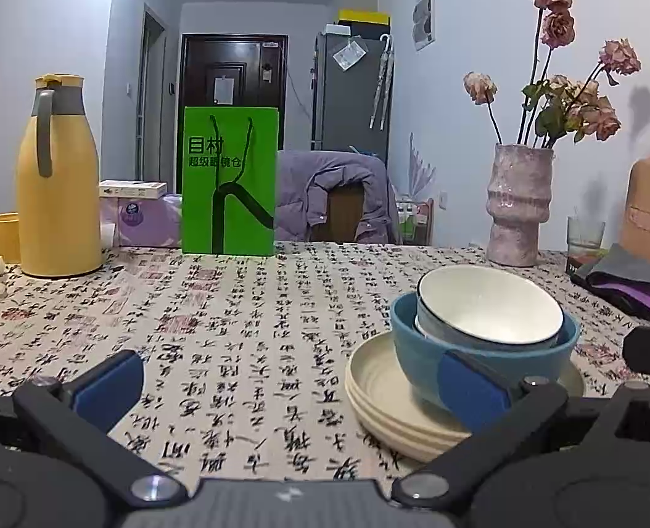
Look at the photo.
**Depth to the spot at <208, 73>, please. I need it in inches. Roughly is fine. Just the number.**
187

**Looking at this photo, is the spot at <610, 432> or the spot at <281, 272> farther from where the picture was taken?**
spot at <281, 272>

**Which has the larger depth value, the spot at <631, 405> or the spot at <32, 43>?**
spot at <32, 43>

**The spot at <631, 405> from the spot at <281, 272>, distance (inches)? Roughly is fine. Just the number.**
27

